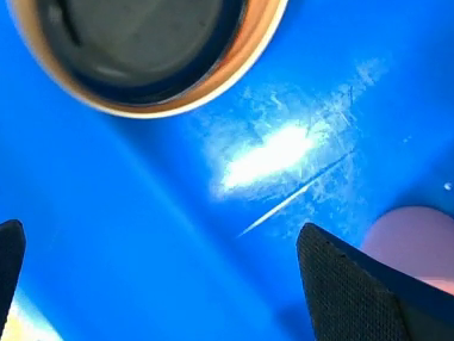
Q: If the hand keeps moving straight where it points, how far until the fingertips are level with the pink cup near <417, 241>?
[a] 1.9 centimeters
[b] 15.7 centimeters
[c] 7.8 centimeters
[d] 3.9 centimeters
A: d
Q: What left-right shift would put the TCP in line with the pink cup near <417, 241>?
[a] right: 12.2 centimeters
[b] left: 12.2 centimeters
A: a
